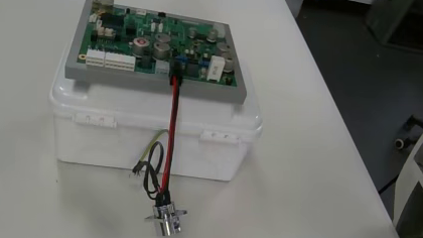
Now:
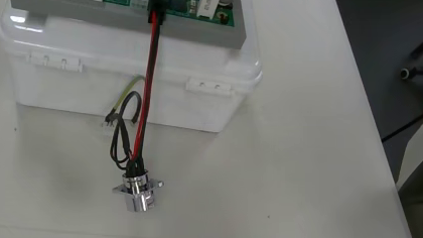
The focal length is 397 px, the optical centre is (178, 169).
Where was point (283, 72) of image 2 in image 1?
[281, 131]
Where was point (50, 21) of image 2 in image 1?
[93, 88]
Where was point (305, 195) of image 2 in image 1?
[310, 231]
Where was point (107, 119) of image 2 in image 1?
[134, 170]
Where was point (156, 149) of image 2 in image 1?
[176, 195]
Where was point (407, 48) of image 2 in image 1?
[397, 121]
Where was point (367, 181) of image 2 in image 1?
[365, 218]
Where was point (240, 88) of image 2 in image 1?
[245, 137]
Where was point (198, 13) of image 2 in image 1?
[208, 77]
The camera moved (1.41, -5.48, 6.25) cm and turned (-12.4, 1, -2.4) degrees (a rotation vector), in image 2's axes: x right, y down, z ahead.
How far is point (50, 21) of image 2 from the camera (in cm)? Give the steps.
In image 1: (93, 88)
Lens distortion: small
With the camera's turn undone = (93, 88) rotated by (12.4, -1, 2.4) degrees = (85, -12)
Parallax in x = 85 - 50 = 35 px
Pixels from centre = 85 - 178 = -93 px
Depth = (focal length · move right - pixels from centre · move ahead) / parallax = (397 · 1.41 - (-93) · 6.25) / 35 = (559.77 - (-581.25)) / 35 = 1141.02 / 35 = 32.6 cm
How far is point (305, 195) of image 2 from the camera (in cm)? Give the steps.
In image 1: (310, 231)
Lens distortion: small
With the camera's turn undone = (310, 231) rotated by (12.4, -1, 2.4) degrees = (300, 150)
Parallax in y = 150 - 195 = -45 px
Pixels from centre = 150 - 169 = -19 px
Depth = (focal length · move down - pixels from centre · move ahead) / parallax = (397 · (-5.48) - (-19) · 6.25) / (-45) = (-2175.56 - (-118.75)) / (-45) = -2056.81 / (-45) = 45.7 cm
